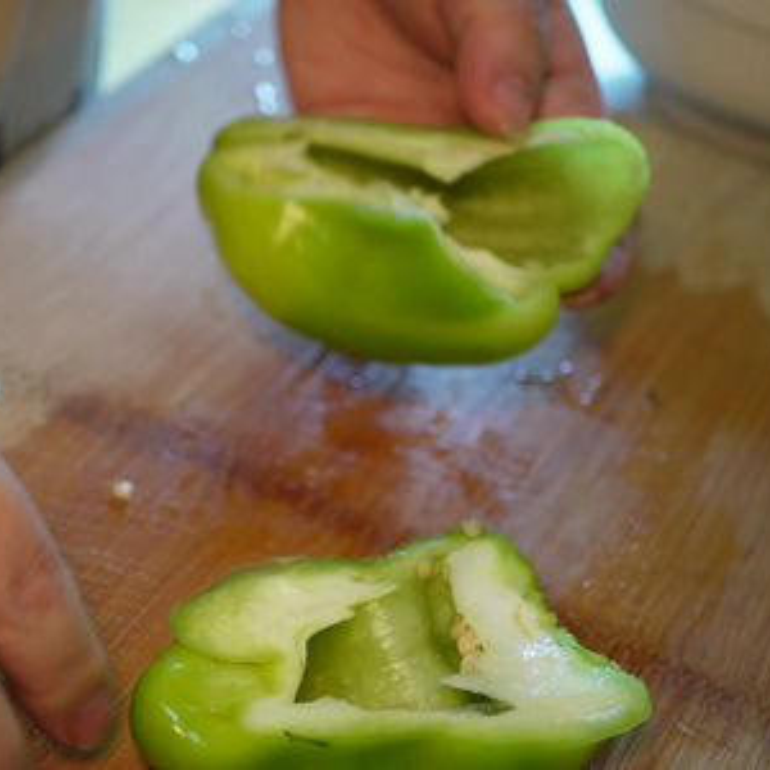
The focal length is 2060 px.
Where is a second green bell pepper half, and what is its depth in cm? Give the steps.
Position in the image: (419, 227)
Opposite edges: (214, 227), (630, 222)
Apparent span = sqrt((630 - 214)^2 + (227 - 222)^2) = 416 px
Physical span ≈ 9.5 cm
Distance from the camera = focal length * physical span / apparent span = 2060 * 9.5 / 416 = 47.0 cm
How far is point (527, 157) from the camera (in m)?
0.489
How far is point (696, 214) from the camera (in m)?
0.541
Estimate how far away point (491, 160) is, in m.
0.486
